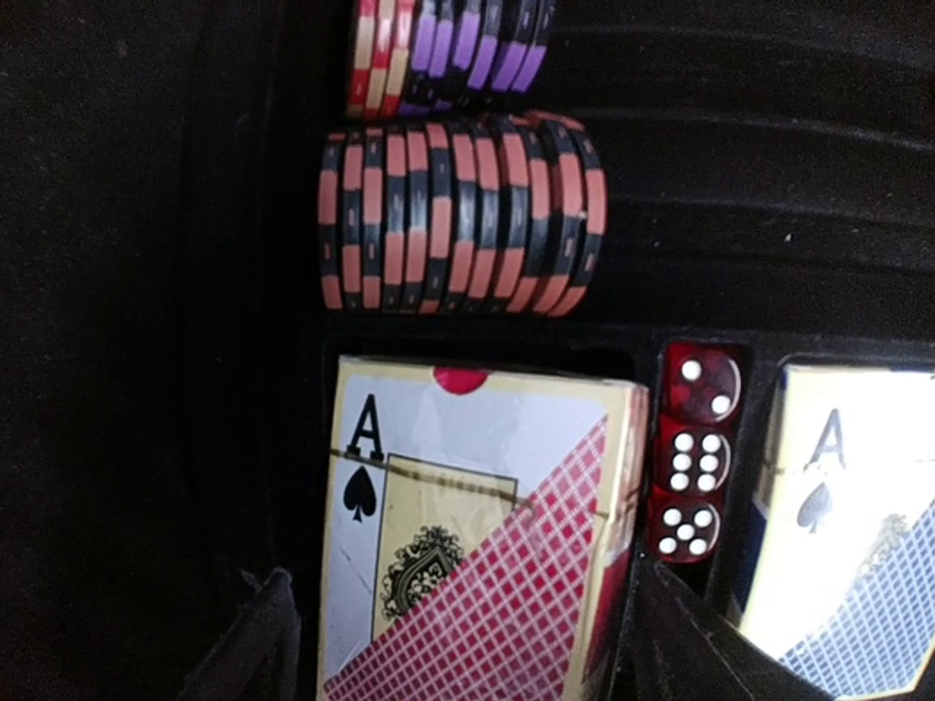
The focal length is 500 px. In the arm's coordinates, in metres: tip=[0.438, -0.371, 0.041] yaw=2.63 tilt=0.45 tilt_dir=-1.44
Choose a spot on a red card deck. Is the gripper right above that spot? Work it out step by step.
Red card deck: pixel (481, 527)
Spot straight below the gripper: (464, 595)
Error right in the image ≈ 0.003 m
Error up in the image ≈ 0.018 m
Image right, in the arm's axes = (cos(yaw), sin(yaw)) = (cos(2.63), sin(2.63)) = (-0.872, 0.490)
Image up, in the arm's axes = (-sin(yaw), cos(yaw)) = (-0.490, -0.872)
Move = error right * image right + error up * image up = 0.003 * (-0.872, 0.490) + 0.018 * (-0.490, -0.872) = (-0.011, -0.014) m
New position = tip + move = (0.438, -0.371) + (-0.011, -0.014) = (0.427, -0.385) m
Distance to move = sqrt((-0.011)^2 + (-0.014)^2) = 0.018 m
Lined up (within 0.02 m)? 0.018 < 0.02, so yes
